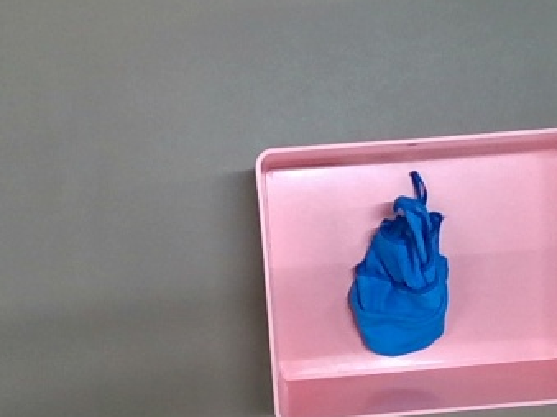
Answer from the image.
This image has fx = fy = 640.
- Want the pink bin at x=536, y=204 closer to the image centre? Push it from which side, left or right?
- Right
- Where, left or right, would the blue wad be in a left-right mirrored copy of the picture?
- Left
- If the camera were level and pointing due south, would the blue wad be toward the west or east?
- West
